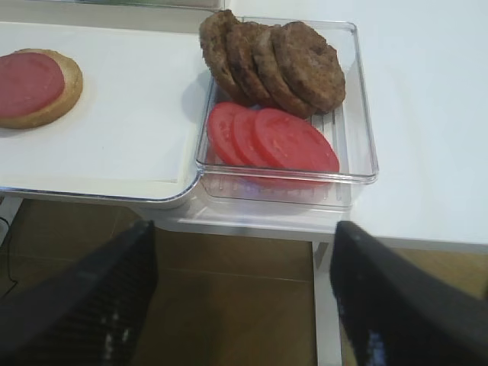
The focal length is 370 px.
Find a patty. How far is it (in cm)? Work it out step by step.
Pixel: (309, 65)
Opposite edges: (287, 24), (335, 108)
Apparent size = sqrt((335 - 287)^2 + (108 - 24)^2) = 97 px
Actual size: about 8.7 cm
Distance = focal length * actual size / apparent size = 370 * 8.7 / 97 = 33.2 cm
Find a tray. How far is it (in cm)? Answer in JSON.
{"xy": [346, 127], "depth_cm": 35.7}
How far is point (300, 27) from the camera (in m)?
0.349
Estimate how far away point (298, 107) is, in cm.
32.9
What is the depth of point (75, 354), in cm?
6.7
